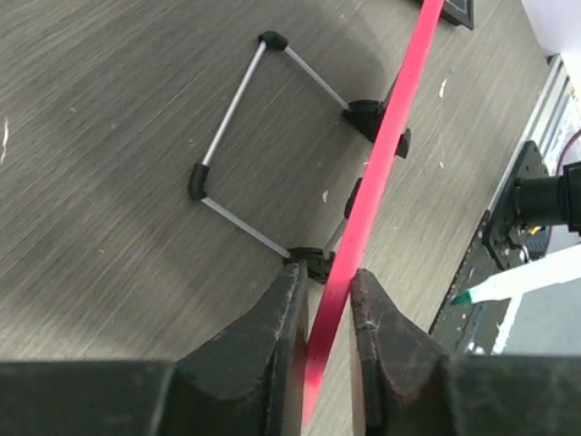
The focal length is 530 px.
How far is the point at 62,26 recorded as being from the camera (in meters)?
0.322

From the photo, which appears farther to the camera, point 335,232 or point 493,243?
point 493,243

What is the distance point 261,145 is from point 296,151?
0.036 metres

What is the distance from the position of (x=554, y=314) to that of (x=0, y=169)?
701mm

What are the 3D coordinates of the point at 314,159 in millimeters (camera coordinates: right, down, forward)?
(22, -49, 448)

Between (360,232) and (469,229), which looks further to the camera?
(469,229)

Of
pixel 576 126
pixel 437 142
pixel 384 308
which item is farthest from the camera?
pixel 576 126

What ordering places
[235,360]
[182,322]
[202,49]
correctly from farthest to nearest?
[202,49] → [182,322] → [235,360]

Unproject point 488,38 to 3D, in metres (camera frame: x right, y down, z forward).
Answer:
(0.259, -0.234, 0.667)

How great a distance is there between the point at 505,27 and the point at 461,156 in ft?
0.777

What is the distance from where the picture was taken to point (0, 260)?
11.53 inches

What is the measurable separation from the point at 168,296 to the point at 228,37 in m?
0.195

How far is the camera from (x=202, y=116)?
0.380 meters

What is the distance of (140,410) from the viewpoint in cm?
3.5

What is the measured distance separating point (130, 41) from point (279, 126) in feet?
0.422

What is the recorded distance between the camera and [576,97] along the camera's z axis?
0.849 m

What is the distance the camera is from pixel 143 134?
35.0 cm

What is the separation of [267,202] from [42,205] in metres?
0.159

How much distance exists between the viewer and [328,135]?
1.509 feet

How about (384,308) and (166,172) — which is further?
(166,172)

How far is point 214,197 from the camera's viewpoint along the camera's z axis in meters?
0.381

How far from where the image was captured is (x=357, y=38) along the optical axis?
0.495 meters

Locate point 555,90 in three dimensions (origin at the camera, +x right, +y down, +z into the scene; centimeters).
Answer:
(41.8, -20.2, 79.6)
